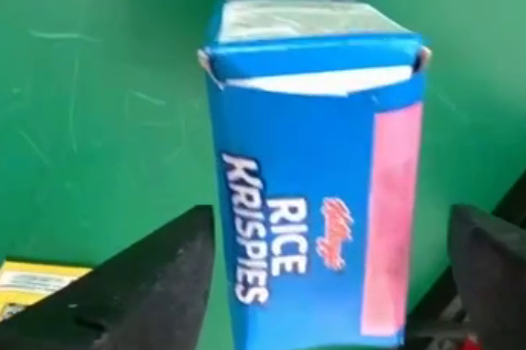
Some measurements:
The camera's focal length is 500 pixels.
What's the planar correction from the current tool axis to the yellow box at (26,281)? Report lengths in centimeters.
You'd move 13.5 cm left and 8.3 cm down.
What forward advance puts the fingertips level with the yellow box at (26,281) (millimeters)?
Around 96 mm forward.
